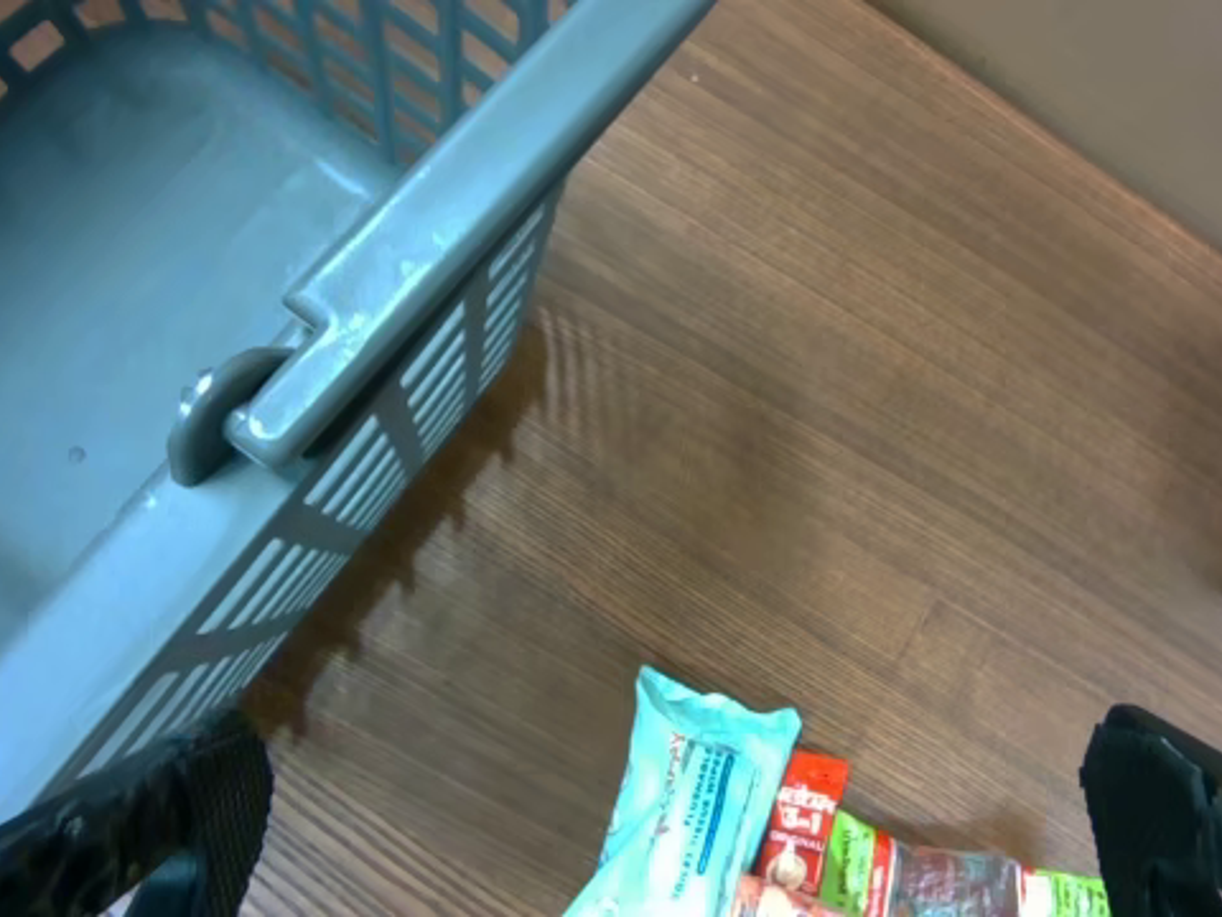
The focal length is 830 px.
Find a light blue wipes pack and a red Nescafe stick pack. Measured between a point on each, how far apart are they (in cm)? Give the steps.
Light blue wipes pack: pixel (711, 750), depth: about 37.0 cm
Red Nescafe stick pack: pixel (813, 785), depth: about 38.2 cm
Offset across the image: about 5.2 cm
Depth offset = 38.2 - 37.0 = 1.2 cm
Total distance = sqrt(offset across the image^2 + depth offset^2) = sqrt(5.2^2 + 1.2^2) = 5.3 cm
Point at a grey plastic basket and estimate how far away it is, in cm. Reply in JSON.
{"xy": [146, 192], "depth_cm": 36.5}
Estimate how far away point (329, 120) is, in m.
0.379
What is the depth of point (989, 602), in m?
0.422
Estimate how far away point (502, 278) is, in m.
0.244
